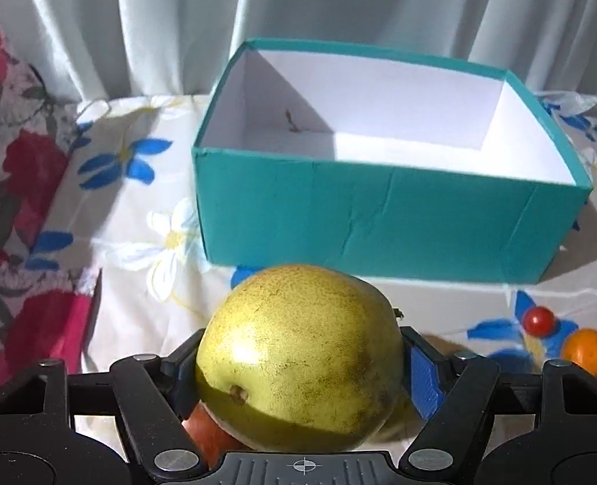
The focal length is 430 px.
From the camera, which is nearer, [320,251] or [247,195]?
[247,195]

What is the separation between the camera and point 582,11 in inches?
19.09

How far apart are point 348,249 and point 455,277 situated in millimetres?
96

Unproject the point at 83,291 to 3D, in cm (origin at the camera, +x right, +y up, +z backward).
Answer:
(-16.7, -3.9, -30.6)

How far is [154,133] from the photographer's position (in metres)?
0.466

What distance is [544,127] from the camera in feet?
1.100

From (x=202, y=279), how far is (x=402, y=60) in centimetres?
29.2

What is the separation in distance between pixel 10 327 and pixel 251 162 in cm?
23.1

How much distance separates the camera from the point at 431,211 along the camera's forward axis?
284 millimetres

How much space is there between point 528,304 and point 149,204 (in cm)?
34.6

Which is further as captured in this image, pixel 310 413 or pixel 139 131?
pixel 139 131

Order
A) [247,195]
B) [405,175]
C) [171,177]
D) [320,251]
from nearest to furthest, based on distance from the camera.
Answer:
1. [405,175]
2. [247,195]
3. [320,251]
4. [171,177]

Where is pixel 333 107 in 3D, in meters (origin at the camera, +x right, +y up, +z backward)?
(0.037, 0.146, -0.453)

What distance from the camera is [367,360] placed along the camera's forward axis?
109mm

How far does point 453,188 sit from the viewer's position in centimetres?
26.7

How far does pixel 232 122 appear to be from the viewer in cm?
39.7

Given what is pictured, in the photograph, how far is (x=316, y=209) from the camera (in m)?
0.288

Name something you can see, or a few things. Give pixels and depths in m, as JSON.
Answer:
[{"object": "teal box", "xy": [360, 220], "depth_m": 0.292}, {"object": "yellow-green pear", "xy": [302, 358], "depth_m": 0.104}]
